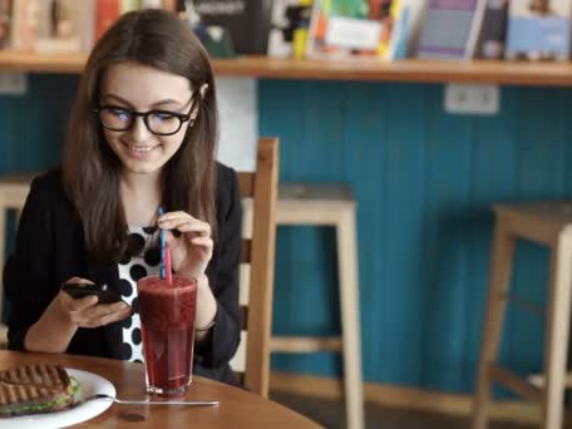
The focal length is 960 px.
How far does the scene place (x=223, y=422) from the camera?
102 centimetres

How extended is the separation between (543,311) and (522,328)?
1.32 feet

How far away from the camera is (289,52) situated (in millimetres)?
2996

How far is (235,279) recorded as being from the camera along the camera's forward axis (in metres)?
1.57

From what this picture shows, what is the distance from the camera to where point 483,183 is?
2903mm

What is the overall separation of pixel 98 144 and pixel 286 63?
1256 millimetres

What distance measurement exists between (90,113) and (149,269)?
26 cm

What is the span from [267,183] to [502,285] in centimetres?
138

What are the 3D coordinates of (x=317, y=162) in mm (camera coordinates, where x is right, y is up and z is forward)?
(100, 163, 3016)

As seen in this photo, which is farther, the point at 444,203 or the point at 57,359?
the point at 444,203

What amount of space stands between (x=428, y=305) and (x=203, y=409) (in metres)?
2.04

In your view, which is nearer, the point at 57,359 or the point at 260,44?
the point at 57,359

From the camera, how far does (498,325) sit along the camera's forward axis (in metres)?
2.70

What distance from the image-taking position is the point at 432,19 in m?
2.93

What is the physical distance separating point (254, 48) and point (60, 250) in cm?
161

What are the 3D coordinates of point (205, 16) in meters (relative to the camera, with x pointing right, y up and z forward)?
(-0.25, 0.62, 2.99)

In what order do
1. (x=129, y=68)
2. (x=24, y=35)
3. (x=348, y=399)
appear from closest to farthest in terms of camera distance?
(x=129, y=68)
(x=348, y=399)
(x=24, y=35)

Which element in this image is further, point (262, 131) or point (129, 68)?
point (262, 131)

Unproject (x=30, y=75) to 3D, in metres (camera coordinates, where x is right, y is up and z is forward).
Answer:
(-0.86, 0.47, 3.22)

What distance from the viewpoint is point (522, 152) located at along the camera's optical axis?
286cm

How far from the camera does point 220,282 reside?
5.15 ft

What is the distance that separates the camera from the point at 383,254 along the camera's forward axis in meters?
3.02

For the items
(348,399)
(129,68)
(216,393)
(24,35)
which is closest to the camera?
(216,393)
